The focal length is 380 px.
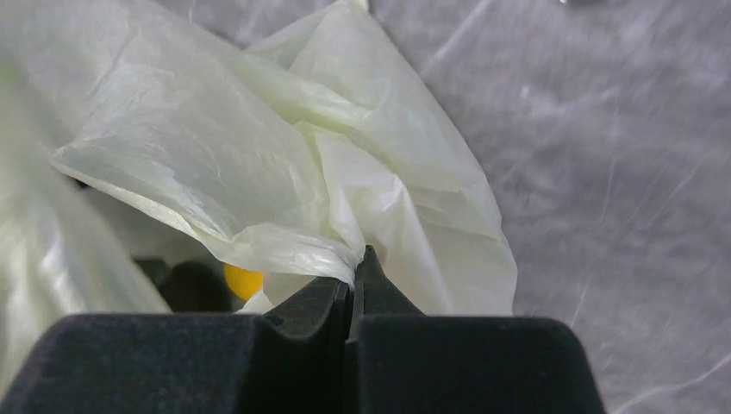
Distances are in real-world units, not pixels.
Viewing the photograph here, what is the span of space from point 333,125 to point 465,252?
3.80 inches

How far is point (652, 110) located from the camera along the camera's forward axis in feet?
0.627

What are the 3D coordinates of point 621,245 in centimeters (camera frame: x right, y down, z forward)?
(13.7, 2.2, 20.4)

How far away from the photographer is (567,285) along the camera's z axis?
0.700 feet

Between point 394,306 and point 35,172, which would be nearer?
point 394,306

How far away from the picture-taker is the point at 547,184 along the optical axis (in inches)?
8.16

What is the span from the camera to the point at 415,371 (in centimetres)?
3.0

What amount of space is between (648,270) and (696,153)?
0.214ft

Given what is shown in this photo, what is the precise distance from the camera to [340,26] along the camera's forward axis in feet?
0.687

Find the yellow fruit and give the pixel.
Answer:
[241, 279]

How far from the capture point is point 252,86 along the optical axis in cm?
20.4

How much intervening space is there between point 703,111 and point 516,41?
0.326 ft

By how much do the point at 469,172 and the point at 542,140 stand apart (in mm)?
49

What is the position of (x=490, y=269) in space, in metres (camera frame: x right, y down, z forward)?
(0.063, 0.034, 0.201)

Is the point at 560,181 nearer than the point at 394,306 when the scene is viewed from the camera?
No

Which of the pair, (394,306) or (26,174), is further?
(26,174)

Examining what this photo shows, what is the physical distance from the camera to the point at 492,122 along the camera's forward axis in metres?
0.209

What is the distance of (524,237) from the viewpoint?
0.214 m
